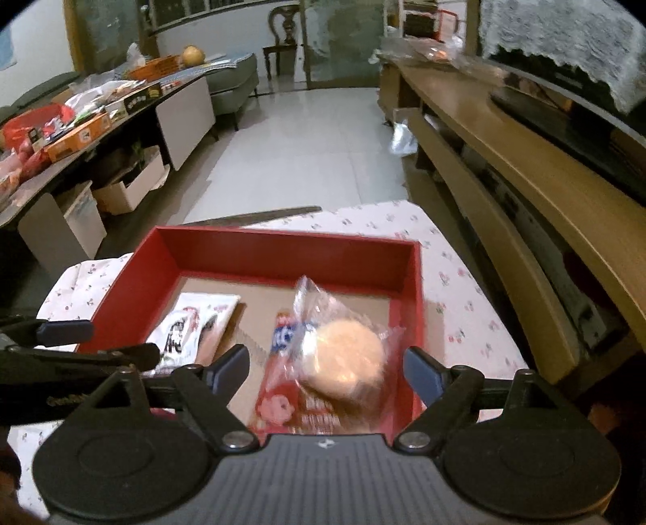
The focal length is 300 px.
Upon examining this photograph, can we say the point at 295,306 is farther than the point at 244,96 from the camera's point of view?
No

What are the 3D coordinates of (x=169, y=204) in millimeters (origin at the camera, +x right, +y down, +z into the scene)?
(-582, -288, 991)

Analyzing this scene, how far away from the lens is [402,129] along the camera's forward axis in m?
0.85

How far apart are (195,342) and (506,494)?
242 millimetres

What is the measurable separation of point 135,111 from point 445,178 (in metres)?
0.85

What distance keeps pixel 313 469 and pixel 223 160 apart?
1375 mm

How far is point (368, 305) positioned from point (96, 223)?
0.74 m

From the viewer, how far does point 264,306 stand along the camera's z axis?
0.30 meters

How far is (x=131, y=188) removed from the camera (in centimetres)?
70.8

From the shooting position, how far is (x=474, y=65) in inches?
25.15

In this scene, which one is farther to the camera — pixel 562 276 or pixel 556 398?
pixel 562 276

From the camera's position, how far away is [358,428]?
20.1 centimetres

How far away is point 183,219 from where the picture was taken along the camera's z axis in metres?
0.92

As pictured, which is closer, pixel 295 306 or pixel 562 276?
pixel 295 306

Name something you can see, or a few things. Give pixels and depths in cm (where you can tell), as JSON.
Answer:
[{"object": "cluttered counter", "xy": [81, 121]}, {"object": "clear-wrapped round bun", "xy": [347, 360]}, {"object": "white snack packet", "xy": [190, 327], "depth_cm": 24.3}, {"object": "red box", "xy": [283, 250], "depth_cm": 29.0}]

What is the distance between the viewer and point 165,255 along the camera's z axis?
1.028ft

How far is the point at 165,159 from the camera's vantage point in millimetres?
903

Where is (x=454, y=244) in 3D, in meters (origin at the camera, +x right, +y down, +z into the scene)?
(0.261, -0.074, 0.565)
